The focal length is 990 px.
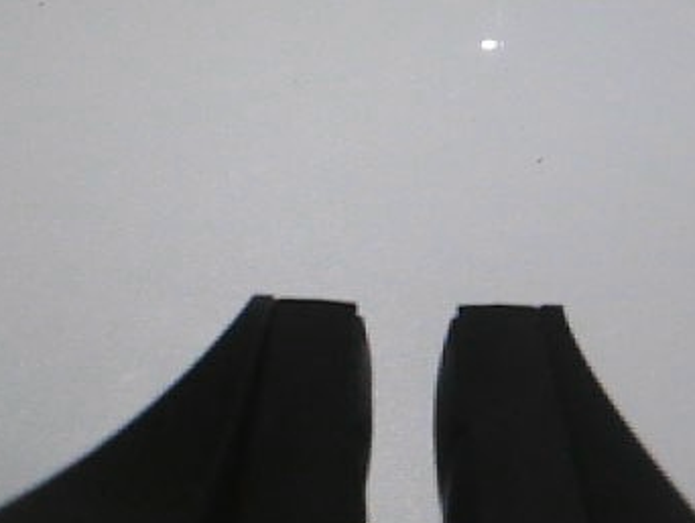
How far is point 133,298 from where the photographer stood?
21.41 inches

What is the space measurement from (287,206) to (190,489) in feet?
1.663

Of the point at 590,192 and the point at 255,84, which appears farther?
the point at 255,84

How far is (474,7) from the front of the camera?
705 mm

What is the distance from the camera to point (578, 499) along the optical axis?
0.269 feet

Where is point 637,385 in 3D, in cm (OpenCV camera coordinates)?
(14.1, 6.0, 49.0)

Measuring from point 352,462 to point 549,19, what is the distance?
64.7cm

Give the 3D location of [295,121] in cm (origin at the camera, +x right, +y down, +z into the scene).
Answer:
(-3.3, -8.9, 63.3)

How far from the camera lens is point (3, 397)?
0.508 meters

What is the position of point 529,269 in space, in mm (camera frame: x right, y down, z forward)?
(99, 5, 541)

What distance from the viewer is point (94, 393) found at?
50.6 centimetres

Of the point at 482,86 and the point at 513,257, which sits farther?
the point at 482,86

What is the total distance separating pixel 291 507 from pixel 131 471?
0.013 meters

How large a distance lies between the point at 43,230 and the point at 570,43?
36.2 cm

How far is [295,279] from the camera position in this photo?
0.546 metres

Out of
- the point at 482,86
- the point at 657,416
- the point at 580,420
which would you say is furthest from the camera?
the point at 482,86

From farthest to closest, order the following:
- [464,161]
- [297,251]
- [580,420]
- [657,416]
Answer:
1. [464,161]
2. [297,251]
3. [657,416]
4. [580,420]

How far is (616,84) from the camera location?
0.639m

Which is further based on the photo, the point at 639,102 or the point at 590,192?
the point at 639,102

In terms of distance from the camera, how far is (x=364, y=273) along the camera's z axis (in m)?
0.546

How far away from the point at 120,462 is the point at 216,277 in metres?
0.470

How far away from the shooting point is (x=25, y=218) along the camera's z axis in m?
0.586
